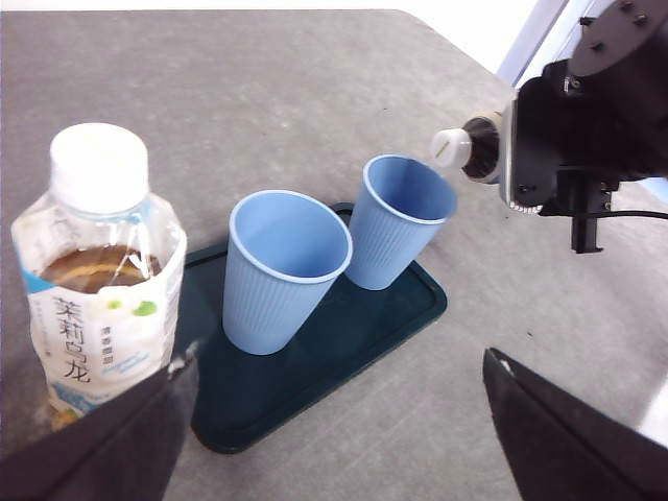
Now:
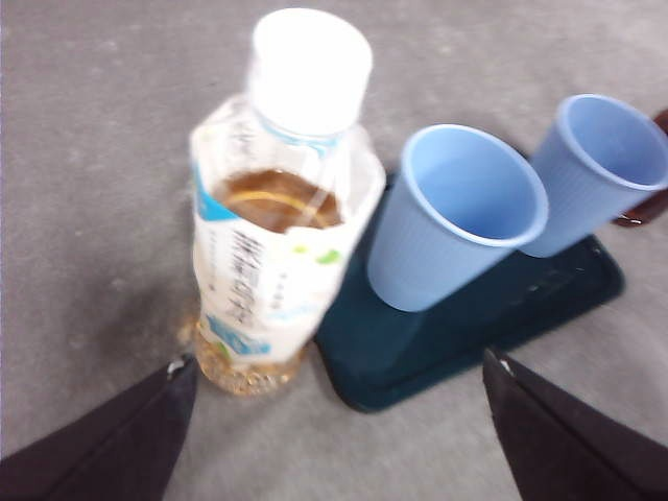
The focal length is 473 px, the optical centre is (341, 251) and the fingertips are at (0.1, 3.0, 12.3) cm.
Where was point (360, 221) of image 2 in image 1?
[168, 274]
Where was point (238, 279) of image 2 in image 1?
[67, 340]
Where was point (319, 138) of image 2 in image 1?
[119, 214]
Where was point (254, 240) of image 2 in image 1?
[71, 303]
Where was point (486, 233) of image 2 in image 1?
[311, 274]
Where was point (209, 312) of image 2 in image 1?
[52, 379]
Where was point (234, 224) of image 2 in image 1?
[53, 292]
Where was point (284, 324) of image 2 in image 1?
[122, 376]
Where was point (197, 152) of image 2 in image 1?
[17, 240]
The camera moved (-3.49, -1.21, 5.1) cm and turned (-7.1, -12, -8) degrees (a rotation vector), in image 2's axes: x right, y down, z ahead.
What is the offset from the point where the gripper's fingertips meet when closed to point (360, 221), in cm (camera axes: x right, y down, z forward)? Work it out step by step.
In image 1: (168, 274)
Lens distortion: small
Corrected for the turn = (168, 274) rotated by (7.1, 12, 8) degrees = (276, 199)
Disparity in x = 276 - 360 = -84 px
Pixels from centre = 276 - 341 = -65 px
Depth = (focal length * move right - pixels from centre * move ahead) / disparity = (473 * (-3.49) - (-65) * 5.1) / (-84) = (-1650.77 - (-331.5)) / (-84) = -1319.27 / (-84) = 15.7 cm
Right of the camera = (x - centre x) * depth / focal length = (360 - 341) * 15.7 / 473 = 0.6 cm
Down from the camera = (y - centre y) * depth / focal length = (221 - 251) * 15.7 / 473 = -1.0 cm
From the fingertips = (right, down, depth) - fingertips = (0.6, -1.0, 15.7) - (0.1, 3.0, 12.3) = (0.5, -4.0, 3.4) cm
If I closed now, would that point be between the fingertips? no
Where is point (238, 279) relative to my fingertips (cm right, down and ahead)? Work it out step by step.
In image 1: (67, 340)
Lens distortion: small
Corrected for the turn = (67, 340) rotated by (7.1, 12, 8) degrees = (184, 247)
Disparity in x = 184 - 238 = -54 px
Pixels from centre = 184 - 341 = -157 px
Depth = (focal length * move right - pixels from centre * move ahead) / disparity = (473 * (-3.49) - (-157) * 5.1) / (-54) = (-1650.77 - (-800.7)) / (-54) = -850.07 / (-54) = 15.7 cm
Right of the camera = (x - centre x) * depth / focal length = (238 - 341) * 15.7 / 473 = -3.4 cm
Down from the camera = (y - centre y) * depth / focal length = (279 - 251) * 15.7 / 473 = 0.9 cm
From the fingertips = (right, down, depth) - fingertips = (-3.4, 0.9, 15.7) - (0.1, 3.0, 12.3) = (-3.5, -2.1, 3.4) cm
If I closed now, would that point be between the fingertips? no
